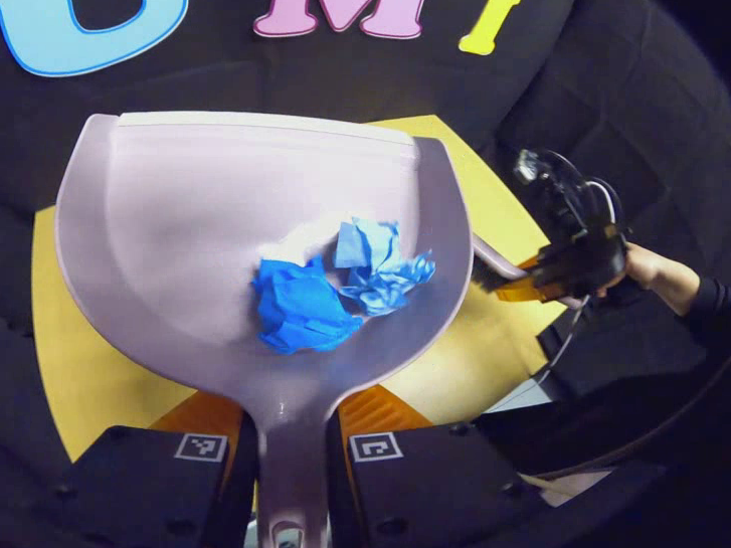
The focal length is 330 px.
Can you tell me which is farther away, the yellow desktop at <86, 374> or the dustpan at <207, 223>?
The yellow desktop.
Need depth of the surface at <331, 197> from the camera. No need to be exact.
~16cm.
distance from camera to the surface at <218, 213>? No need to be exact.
~13cm.
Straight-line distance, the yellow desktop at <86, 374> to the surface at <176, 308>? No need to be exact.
~26cm.
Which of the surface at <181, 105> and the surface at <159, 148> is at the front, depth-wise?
The surface at <159, 148>.
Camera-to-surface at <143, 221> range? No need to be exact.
~12cm.
